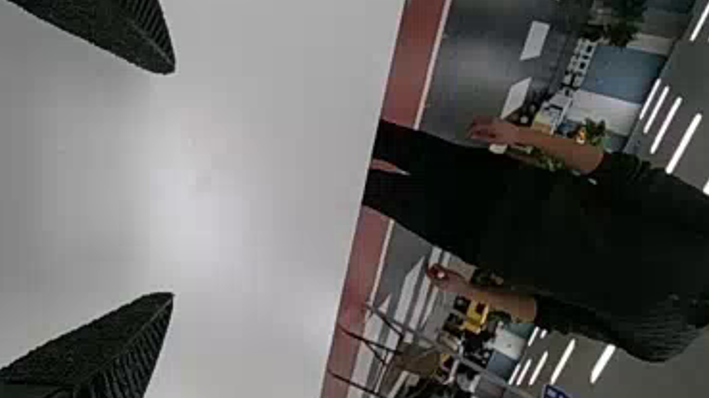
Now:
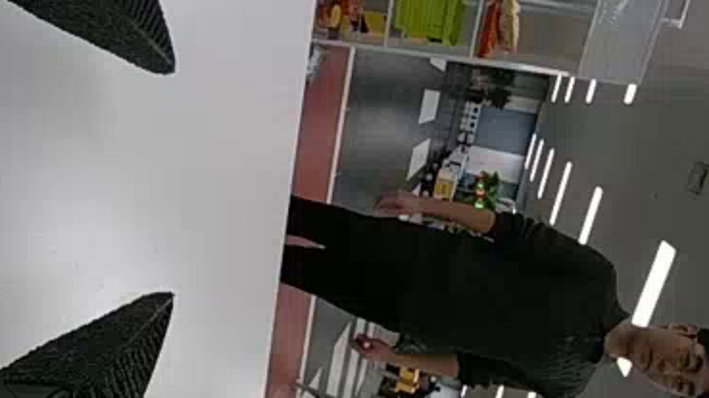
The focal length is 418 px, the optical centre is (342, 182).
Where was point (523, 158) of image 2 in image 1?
[639, 107]
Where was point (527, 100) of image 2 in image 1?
[656, 39]
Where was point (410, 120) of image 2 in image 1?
[510, 55]
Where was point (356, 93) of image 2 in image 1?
[455, 20]
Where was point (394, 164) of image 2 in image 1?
[487, 102]
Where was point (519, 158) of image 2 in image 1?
[634, 107]
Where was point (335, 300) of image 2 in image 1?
[412, 228]
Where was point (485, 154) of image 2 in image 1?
[592, 100]
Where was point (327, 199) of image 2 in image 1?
[415, 125]
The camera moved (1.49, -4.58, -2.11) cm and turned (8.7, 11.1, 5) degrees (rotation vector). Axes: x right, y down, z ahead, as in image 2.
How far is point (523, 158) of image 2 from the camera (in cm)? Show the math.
Match in image 1: (639, 107)
Lens distortion: small
With the camera's turn undone = (639, 107) rotated by (-8.7, -11.1, -5) degrees = (523, 157)
Disparity in y = 157 - 158 = -1 px, too small to triangulate
Estimated depth: about 665.4 cm
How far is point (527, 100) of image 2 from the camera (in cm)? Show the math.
Match in image 1: (656, 39)
Lens distortion: small
With the camera's turn undone = (656, 39) rotated by (-8.7, -11.1, -5) degrees = (526, 99)
Disparity in x = 526 - 527 = -1 px, too small to triangulate
Estimated depth: about 648.6 cm
